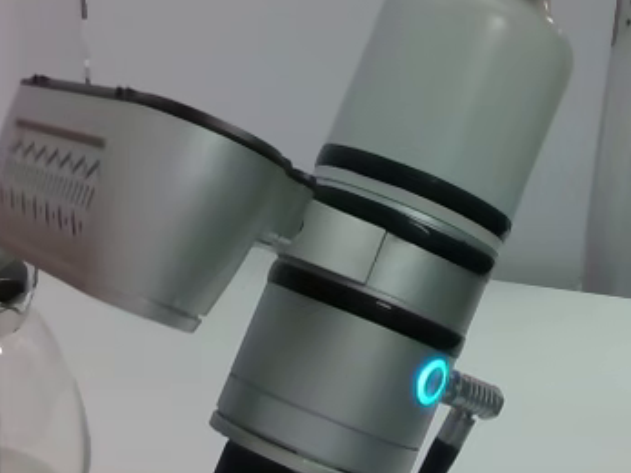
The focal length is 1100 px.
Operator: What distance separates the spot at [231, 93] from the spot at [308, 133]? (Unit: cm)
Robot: 6.4 cm
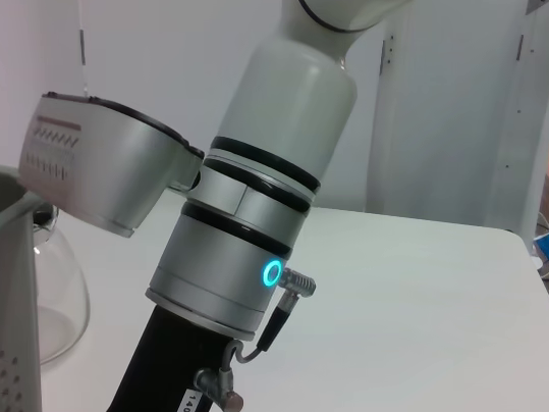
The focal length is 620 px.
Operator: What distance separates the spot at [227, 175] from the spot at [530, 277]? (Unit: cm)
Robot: 50.7 cm
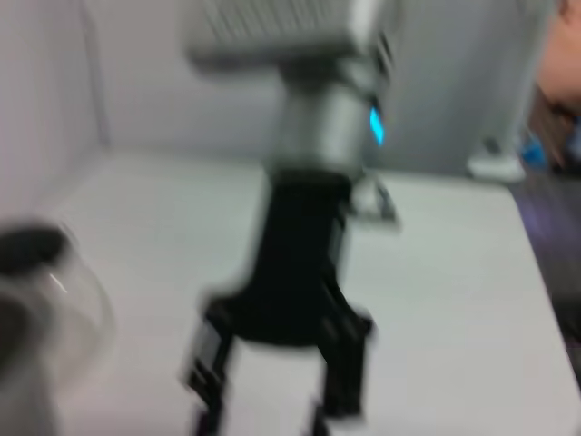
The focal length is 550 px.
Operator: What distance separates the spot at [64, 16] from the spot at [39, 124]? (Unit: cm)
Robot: 13.4 cm
